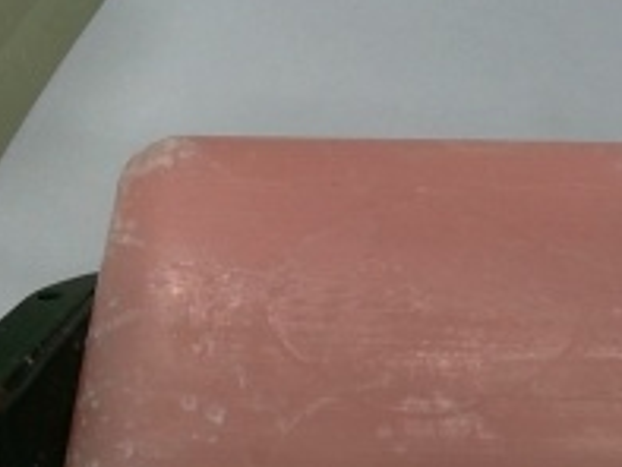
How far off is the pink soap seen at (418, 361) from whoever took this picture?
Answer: 6.3 cm
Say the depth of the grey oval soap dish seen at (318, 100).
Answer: I don't see the grey oval soap dish anywhere in the frame.
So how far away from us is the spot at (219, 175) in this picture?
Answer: 7.7 cm
